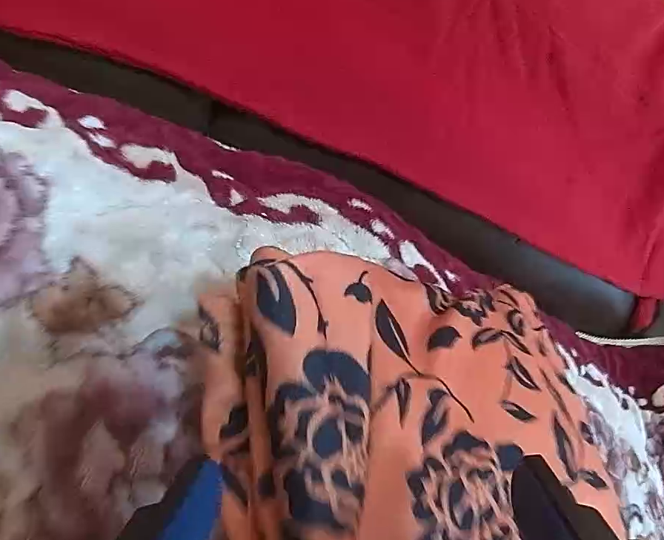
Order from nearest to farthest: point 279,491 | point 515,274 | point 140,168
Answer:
point 279,491
point 140,168
point 515,274

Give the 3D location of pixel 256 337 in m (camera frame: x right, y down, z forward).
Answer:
(-0.027, 0.023, 0.158)

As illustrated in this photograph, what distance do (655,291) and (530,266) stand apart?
0.280m

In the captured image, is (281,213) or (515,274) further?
(515,274)

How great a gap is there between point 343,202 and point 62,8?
318 mm

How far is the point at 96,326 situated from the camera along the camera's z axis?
0.190m

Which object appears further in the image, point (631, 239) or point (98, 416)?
point (631, 239)

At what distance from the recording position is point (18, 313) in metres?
0.168

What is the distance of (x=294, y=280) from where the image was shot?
0.562ft

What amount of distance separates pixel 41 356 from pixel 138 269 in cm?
7.2

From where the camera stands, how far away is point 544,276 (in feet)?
1.837

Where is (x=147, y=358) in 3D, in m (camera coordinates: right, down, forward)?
(-0.085, 0.038, 0.195)

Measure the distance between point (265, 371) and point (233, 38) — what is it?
1.067ft

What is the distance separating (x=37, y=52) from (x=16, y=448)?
0.368m

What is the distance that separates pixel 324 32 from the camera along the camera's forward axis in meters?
0.373

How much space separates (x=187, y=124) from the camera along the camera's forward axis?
40.2 cm

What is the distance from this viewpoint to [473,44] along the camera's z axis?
1.351ft

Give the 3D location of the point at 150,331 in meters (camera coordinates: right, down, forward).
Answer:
(-0.087, 0.027, 0.205)

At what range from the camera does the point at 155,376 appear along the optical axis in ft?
0.629

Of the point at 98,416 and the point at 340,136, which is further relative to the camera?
the point at 340,136

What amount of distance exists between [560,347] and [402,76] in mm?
361

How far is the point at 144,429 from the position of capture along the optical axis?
6.81 inches

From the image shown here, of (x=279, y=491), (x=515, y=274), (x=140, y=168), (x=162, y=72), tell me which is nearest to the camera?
(x=279, y=491)
